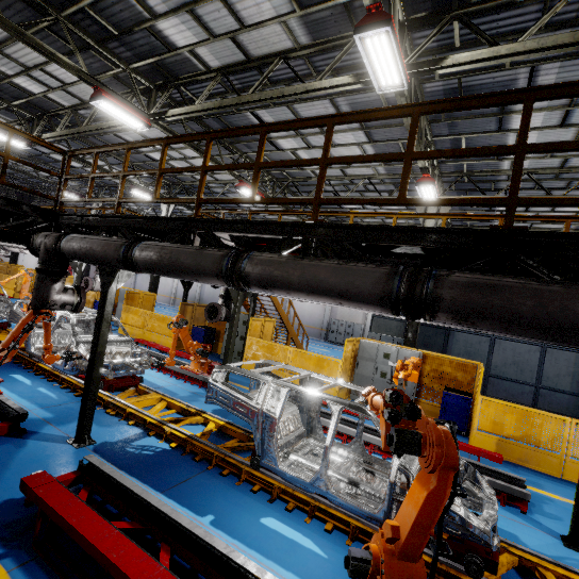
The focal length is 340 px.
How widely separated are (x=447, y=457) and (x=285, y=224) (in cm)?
302

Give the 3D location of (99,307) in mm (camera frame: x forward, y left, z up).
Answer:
(6031, 3453, -323)

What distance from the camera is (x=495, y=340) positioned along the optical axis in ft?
55.8

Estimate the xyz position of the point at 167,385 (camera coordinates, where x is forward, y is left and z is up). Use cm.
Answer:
(1018, 373, -294)

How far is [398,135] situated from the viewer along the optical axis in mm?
11503

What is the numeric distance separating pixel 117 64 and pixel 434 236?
34.9ft

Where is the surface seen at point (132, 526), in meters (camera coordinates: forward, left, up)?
(4.03, 1.92, -2.88)

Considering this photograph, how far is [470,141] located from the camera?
36.6ft

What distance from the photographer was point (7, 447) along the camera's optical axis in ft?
17.8

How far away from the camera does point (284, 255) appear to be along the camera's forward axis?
3838 mm

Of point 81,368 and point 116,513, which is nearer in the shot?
point 116,513

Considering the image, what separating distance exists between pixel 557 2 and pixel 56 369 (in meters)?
13.5

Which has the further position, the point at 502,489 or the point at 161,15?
the point at 161,15

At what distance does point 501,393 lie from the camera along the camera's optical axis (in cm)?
1665

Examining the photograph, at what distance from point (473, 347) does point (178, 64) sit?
17275 millimetres

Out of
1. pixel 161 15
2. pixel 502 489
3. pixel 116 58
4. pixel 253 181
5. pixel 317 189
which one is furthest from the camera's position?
pixel 116 58

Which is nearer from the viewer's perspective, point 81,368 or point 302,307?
point 81,368

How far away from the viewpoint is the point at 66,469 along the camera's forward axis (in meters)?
5.14

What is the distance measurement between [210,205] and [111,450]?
863 inches

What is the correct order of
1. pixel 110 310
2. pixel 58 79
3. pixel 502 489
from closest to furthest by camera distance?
pixel 110 310 < pixel 502 489 < pixel 58 79

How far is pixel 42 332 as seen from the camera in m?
9.84

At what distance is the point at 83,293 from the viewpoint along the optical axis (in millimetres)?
6671

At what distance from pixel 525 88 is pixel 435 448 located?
10.9 feet
